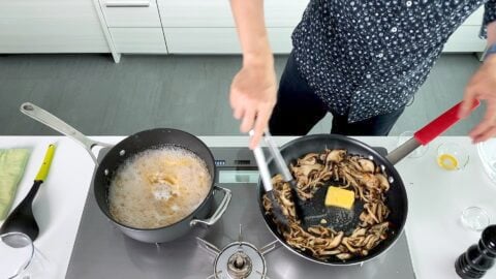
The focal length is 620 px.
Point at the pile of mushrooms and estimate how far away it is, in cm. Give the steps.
Location: (342, 178)
Opposite edges: (273, 177), (388, 227)
Apparent span = √((388 − 273)² + (227 − 177)²) = 125 px
Real span ≈ 24.8 cm
Depth = focal length × real span / apparent span = 620 × 24.8 / 125 = 123.0 cm
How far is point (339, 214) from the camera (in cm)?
121.1
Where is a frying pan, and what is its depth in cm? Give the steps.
Location: (351, 215)
Opposite edges: (273, 234), (477, 103)
Apparent span = √((477 − 273)² + (234 − 103)²) = 242 px
Real span ≈ 47.6 cm
Depth = focal length × real span / apparent span = 620 × 47.6 / 242 = 122.0 cm
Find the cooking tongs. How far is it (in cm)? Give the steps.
Location: (269, 180)
Opposite edges: (266, 130), (287, 226)
Apparent span = √((287 − 266)² + (226 − 130)²) = 98 px
Real span ≈ 18.7 cm
Depth = focal length × real span / apparent span = 620 × 18.7 / 98 = 118.3 cm
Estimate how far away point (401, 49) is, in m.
1.272
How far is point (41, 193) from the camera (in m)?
1.284
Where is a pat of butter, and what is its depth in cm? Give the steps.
Location: (339, 197)
Opposite edges: (326, 195), (353, 200)
Apparent span = √((353 − 326)² + (200 − 195)²) = 27 px
Real span ≈ 5.6 cm
Depth = focal length × real span / apparent span = 620 × 5.6 / 27 = 128.6 cm
